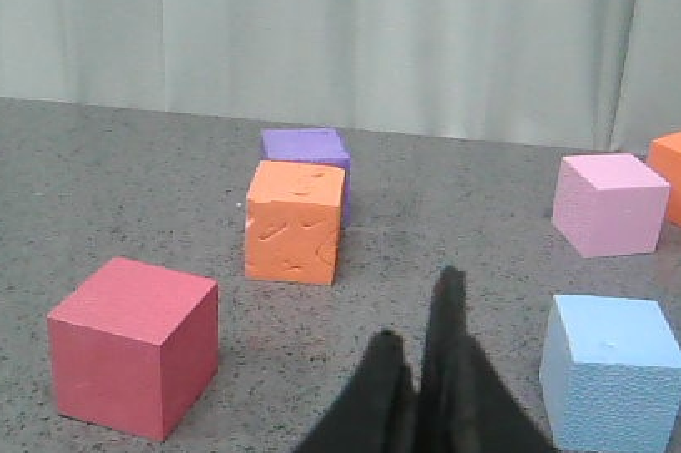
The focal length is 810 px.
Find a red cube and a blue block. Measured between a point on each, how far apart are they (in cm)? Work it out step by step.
Red cube: at (134, 338), depth: about 38.6 cm
Blue block: at (615, 372), depth: about 41.3 cm
Offset in the image plane: about 23.4 cm
Depth offset = 41.3 - 38.6 = 2.7 cm
Total distance = sqrt(offset in the image plane^2 + depth offset^2) = sqrt(23.4^2 + 2.7^2) = 23.6 cm
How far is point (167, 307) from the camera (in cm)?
41.0
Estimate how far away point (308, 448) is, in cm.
8.6
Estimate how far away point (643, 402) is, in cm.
42.2
